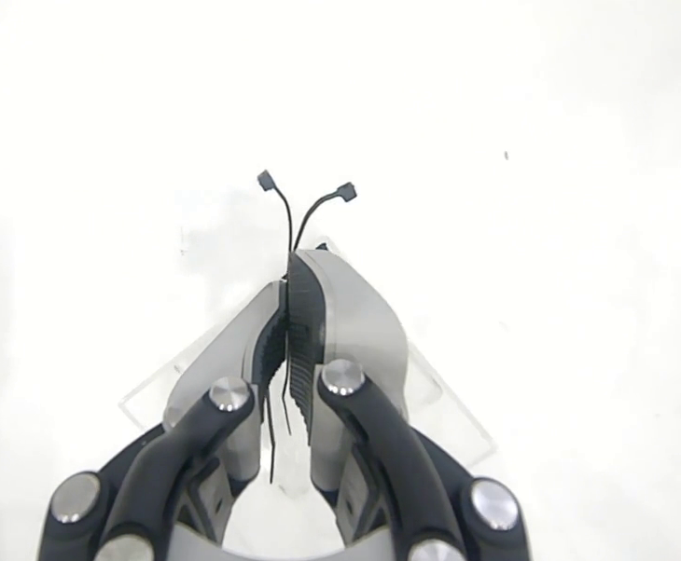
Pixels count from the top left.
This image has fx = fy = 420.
Prompt: Is the surface at <367, 425> nearer than 10 cm to the camera or not?
Response: Yes

Prompt: Depth of the surface at <312, 53> from the viewer in cm? Digits only.
Response: 15.7

Prompt: Is the surface at <253, 201> more remote from the camera than the surface at <470, 457>?
Response: No

